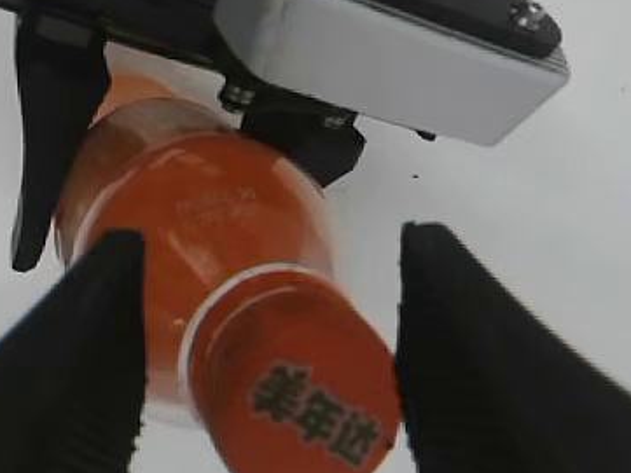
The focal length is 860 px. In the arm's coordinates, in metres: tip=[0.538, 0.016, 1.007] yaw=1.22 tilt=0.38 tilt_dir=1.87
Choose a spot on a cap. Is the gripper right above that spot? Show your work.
Cap: at (312, 414)
Spot straight below the gripper: (253, 261)
Gap right in the image: about 0.003 m
Gap up in the image: about -0.017 m
Image right, in the arm's axes = (cos(yaw), sin(yaw)) = (cos(1.22), sin(1.22)) = (0.344, 0.939)
Image up, in the arm's axes = (-sin(yaw), cos(yaw)) = (-0.939, 0.344)
Move = gap right * image right + gap up * image up = 0.003 * (0.344, 0.939) + (-0.017) * (-0.939, 0.344) = (0.017, -0.003) m
Target = tip + move = (0.538, 0.016) + (0.017, -0.003) = (0.555, 0.013) m
Length of the move = sqrt(0.017^2 + (-0.003)^2) = 0.017 m
Lined up (within 0.02 m)? 0.017 < 0.02, so yes
